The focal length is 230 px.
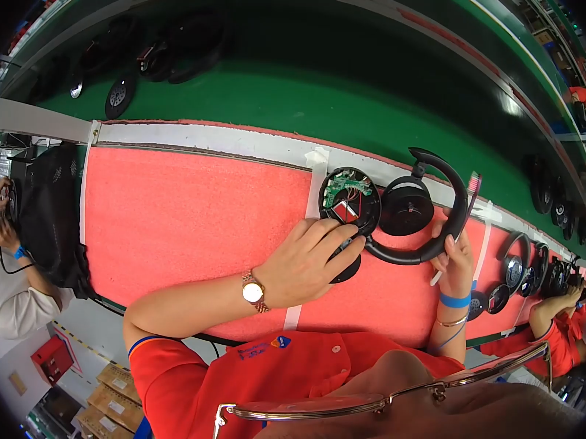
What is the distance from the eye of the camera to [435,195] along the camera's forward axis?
0.31 metres

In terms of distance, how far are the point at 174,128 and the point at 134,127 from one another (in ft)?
0.27

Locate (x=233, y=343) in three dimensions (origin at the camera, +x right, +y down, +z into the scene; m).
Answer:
(-0.098, 0.200, 0.315)

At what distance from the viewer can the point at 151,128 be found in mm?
272

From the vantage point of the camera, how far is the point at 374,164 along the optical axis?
0.30m

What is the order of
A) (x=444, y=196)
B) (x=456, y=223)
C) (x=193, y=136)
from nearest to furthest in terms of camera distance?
(x=456, y=223) < (x=193, y=136) < (x=444, y=196)

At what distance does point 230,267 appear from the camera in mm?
294

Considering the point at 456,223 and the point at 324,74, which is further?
the point at 324,74

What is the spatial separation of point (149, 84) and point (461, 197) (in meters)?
0.48

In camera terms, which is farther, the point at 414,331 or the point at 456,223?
the point at 414,331

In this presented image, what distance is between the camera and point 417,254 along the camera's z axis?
0.929ft

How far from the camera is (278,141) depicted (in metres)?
0.29

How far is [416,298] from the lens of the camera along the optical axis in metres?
0.32

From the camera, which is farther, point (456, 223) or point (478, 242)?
point (478, 242)

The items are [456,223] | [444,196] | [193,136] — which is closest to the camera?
[456,223]

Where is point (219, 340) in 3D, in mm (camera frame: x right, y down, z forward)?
(-121, 197, 314)

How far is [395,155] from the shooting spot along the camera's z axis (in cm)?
29.8

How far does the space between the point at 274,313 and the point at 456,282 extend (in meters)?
0.28

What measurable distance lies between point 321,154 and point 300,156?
29 mm

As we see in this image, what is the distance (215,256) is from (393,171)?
0.28m

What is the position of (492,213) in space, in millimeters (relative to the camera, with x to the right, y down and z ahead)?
(407, -15, 322)

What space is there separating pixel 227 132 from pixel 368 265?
10.73 inches

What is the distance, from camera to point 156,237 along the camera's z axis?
282mm
